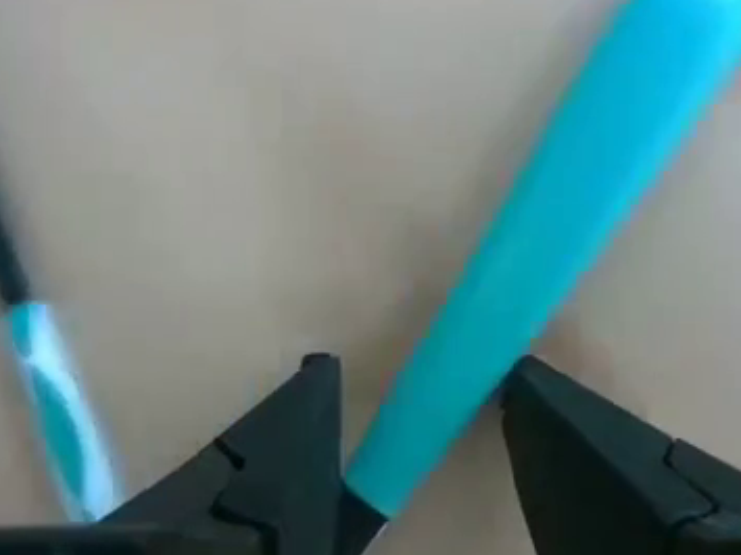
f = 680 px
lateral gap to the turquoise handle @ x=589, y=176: Right 2.0 cm.
